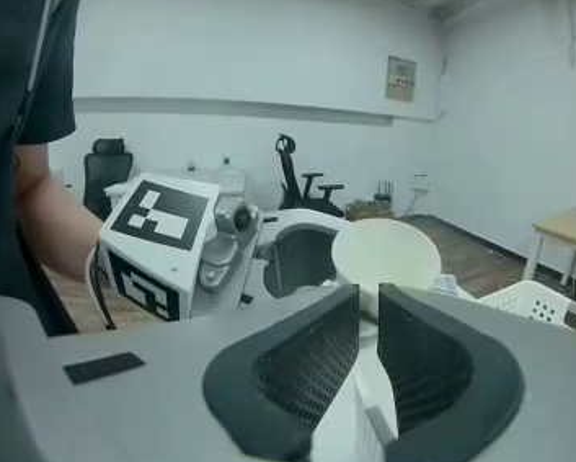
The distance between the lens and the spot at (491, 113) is 6.0 feet.
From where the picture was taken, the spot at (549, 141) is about 4.3 feet away.
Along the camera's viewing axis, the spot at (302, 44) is 7.1 feet out.
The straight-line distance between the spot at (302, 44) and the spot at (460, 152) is 7.6 feet.
